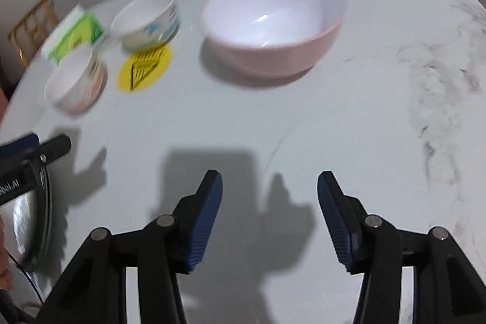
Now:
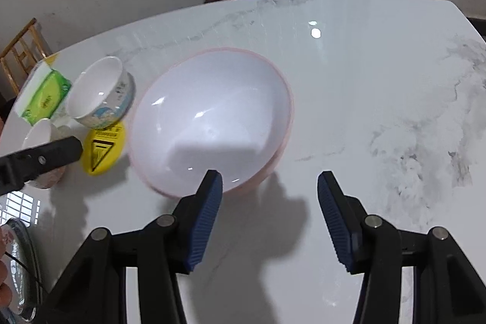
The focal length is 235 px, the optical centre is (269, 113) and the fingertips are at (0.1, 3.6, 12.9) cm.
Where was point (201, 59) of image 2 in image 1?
out of view
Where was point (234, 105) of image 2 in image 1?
[282, 18]
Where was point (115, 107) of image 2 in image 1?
[164, 30]
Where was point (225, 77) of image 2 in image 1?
out of view
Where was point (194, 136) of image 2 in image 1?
[246, 42]
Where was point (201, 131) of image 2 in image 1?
[252, 38]
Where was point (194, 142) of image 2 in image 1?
[246, 46]
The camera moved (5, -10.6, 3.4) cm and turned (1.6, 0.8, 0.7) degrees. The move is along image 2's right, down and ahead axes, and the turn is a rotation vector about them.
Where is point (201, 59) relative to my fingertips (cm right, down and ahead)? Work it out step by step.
Same point in image 1: out of view, so can't triangulate
Depth by eye ≈ 23.4 cm
Right of the camera ≈ -7.1 cm
Down from the camera ≈ -5.6 cm
Offset = (right, down, depth) - fingertips = (-7.1, -5.6, 23.4) - (0.1, 3.6, 12.9) = (-7.2, -9.2, 10.5) cm
Between the fingers? no
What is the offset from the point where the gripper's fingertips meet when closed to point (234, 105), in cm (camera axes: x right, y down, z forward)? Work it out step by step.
Same point in image 1: (282, 18)
Lens distortion: small
Without the rotation = (282, 18) rotated by (-1.6, -0.8, -0.7) degrees = (277, 25)
Parallax in y = 25 - 105 = -80 px
Pixels from centre = 25 - 113 = -88 px
Depth = (focal length * move down - pixels from centre * move ahead) / parallax = (235 * (-10.6) - (-88) * 3.4) / (-80) = (-2491 - (-299.2)) / (-80) = -2191.8 / (-80) = 27.4 cm
Right of the camera = (x - centre x) * depth / focal length = (234 - 269) * 27.4 / 235 = -4.1 cm
Down from the camera = (y - centre y) * depth / focal length = (105 - 113) * 27.4 / 235 = -0.9 cm
Offset = (right, down, depth) - fingertips = (-4.1, -0.9, 27.4) - (0.1, 3.6, 12.9) = (-4.2, -4.5, 14.5) cm
Between the fingers? no
